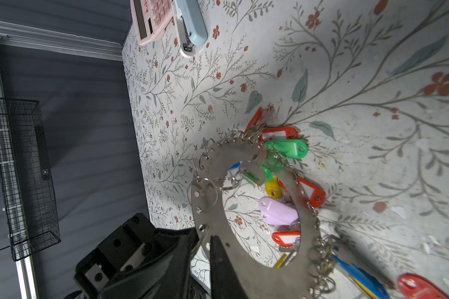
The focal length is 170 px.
Q1. When laying out callouts, which side of the pink calculator, left or right, is nearer the gripper?
A1. Right.

Q2. Which side of centre would the pink calculator appear on in a copy of this photo wrongly mirrored left-to-right twice, right or left?
A2. Left.

